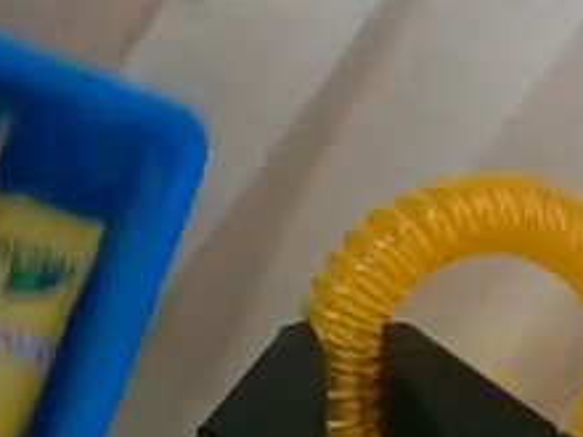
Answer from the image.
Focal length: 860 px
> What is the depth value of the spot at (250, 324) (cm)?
23.5 cm.
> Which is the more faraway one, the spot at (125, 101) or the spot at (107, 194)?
The spot at (107, 194).
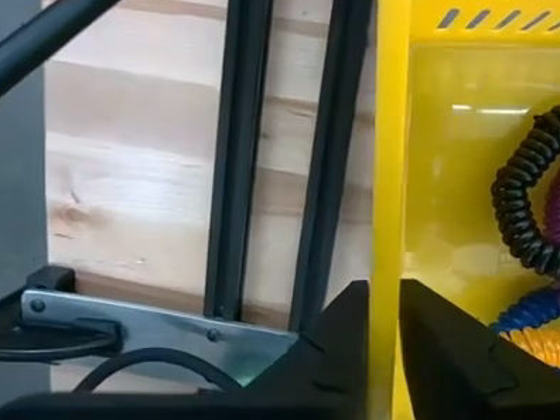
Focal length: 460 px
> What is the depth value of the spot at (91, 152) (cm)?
30.8 cm.
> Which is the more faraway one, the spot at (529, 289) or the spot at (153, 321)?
The spot at (153, 321).
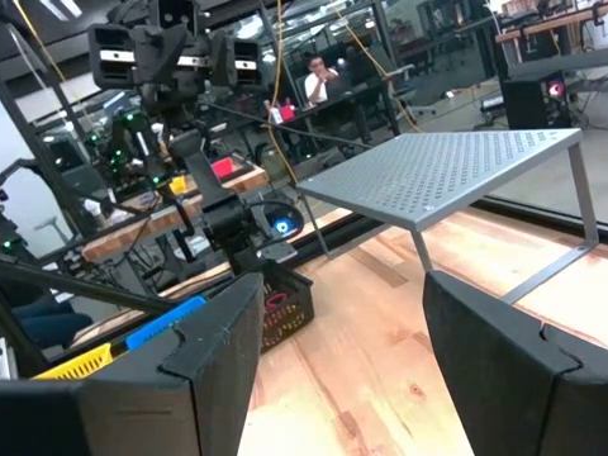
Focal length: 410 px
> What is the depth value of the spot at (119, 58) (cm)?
41.9 cm.
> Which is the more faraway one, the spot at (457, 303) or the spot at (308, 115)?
The spot at (308, 115).
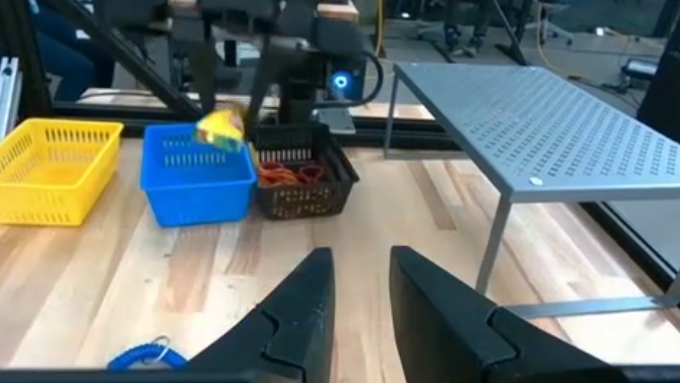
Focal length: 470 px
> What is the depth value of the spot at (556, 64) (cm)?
412.7 cm.
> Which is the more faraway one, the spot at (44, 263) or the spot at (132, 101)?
The spot at (132, 101).
